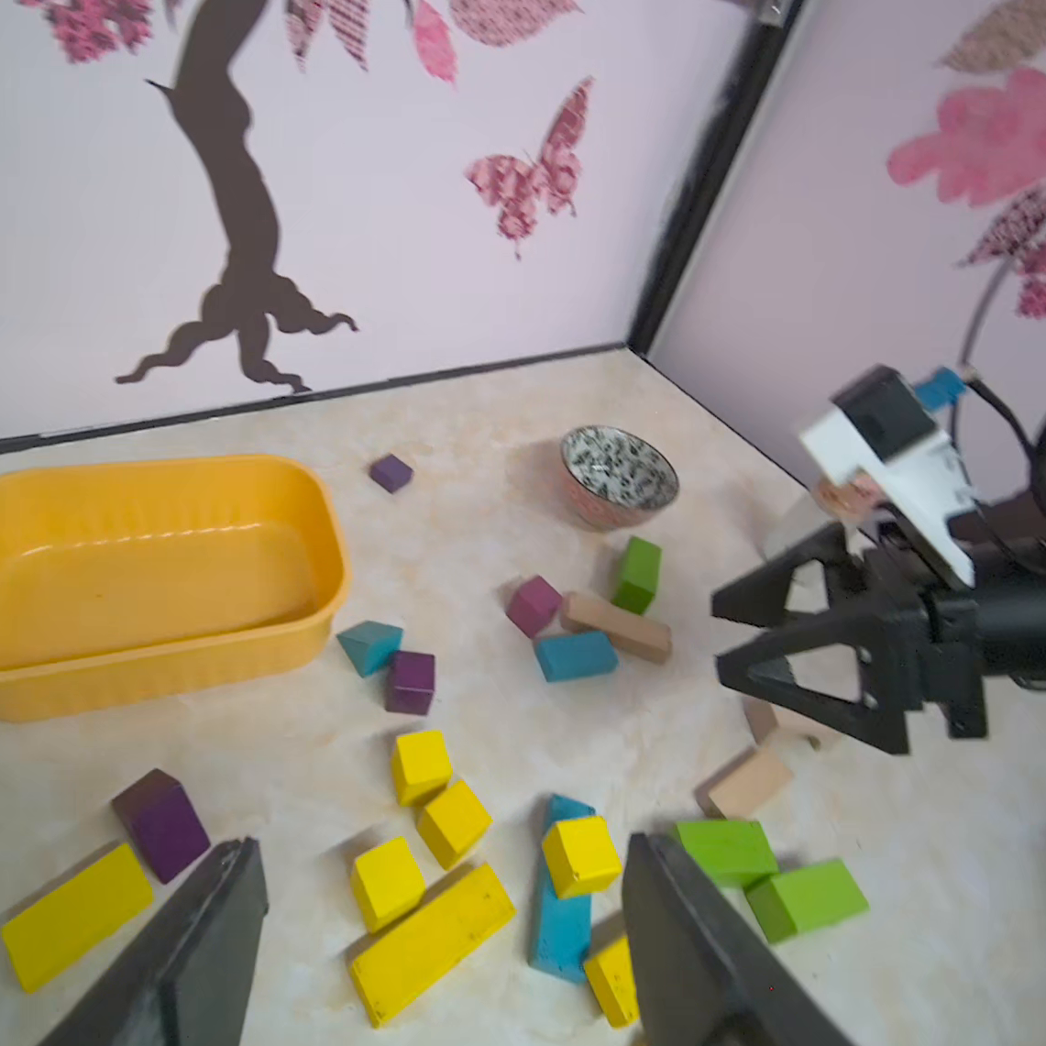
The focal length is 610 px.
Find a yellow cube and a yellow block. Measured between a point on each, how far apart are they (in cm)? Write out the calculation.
Yellow cube: pixel (385, 873), depth ≈ 33.0 cm
Yellow block: pixel (422, 949), depth ≈ 32.3 cm
Difference across the image ≈ 3.9 cm
Depth difference = 33.0 - 32.3 = 0.7 cm
Total distance = √(difference across the image² + depth difference²) = √(3.9² + 0.7²) = 4.0 cm
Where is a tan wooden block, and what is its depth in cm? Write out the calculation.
Location: (587, 612)
Edge pixels: (562, 605), (671, 646)
Span in pixels = √((671 - 562)² + (646 - 605)²) = 116 px
True span ≈ 9.4 cm
Depth = focal length × true span / span in pixels = 610 × 9.4 / 116 = 49.4 cm
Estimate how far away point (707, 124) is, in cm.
81.5
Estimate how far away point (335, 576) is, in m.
0.433
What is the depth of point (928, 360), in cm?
69.2
